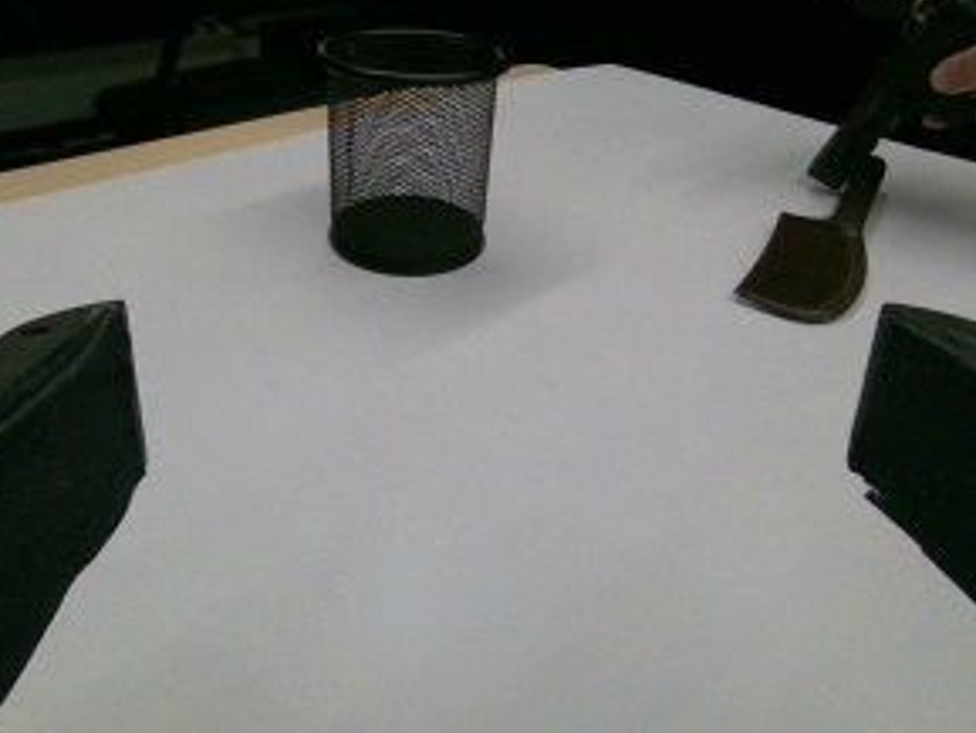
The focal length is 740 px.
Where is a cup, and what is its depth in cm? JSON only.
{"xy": [410, 79], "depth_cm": 30.6}
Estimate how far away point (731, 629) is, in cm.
21.0
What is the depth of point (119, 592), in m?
0.208
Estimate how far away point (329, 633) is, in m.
0.202
